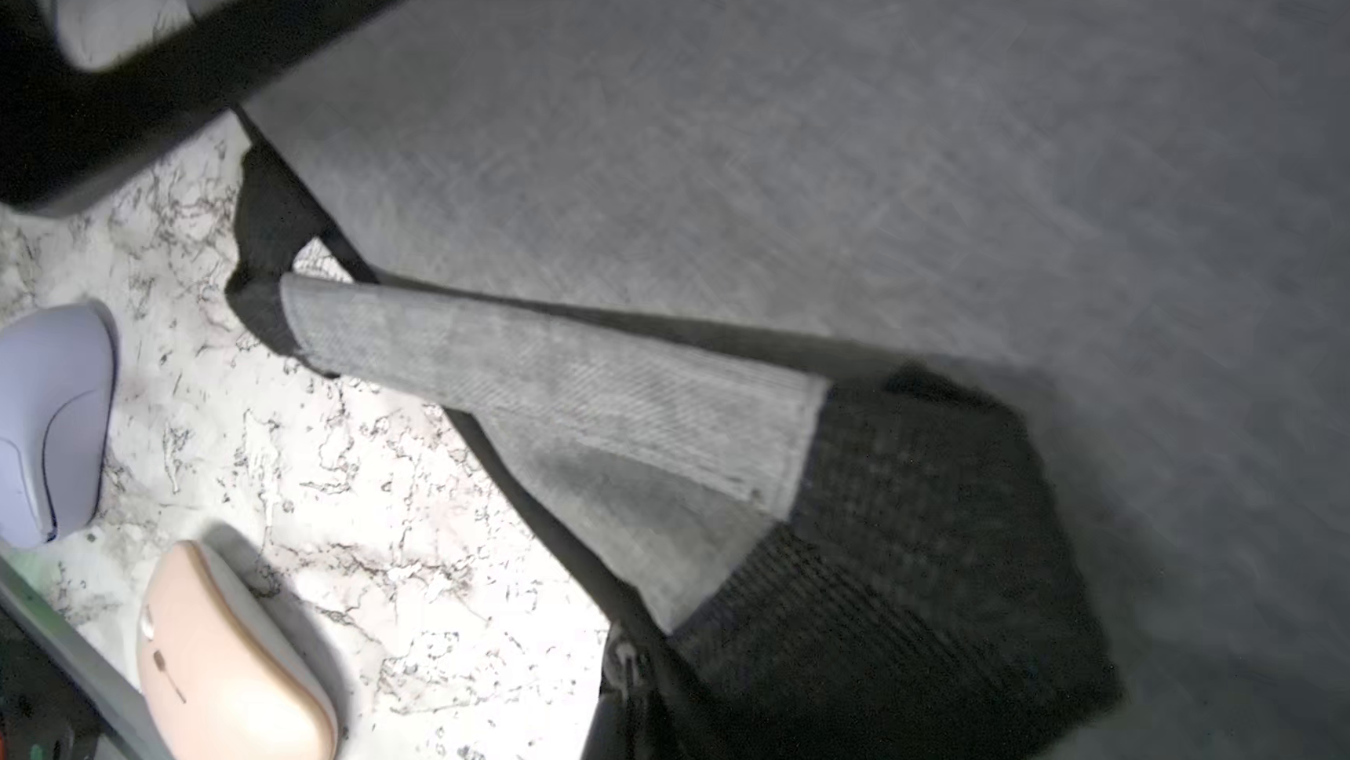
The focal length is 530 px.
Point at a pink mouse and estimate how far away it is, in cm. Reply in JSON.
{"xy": [230, 685], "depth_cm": 18.1}
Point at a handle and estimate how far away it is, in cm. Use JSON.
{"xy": [547, 382], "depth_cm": 9.1}
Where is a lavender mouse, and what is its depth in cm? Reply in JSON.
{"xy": [36, 423], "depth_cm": 23.3}
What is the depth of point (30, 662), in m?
0.261
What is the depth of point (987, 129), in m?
0.075
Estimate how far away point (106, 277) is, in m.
0.261
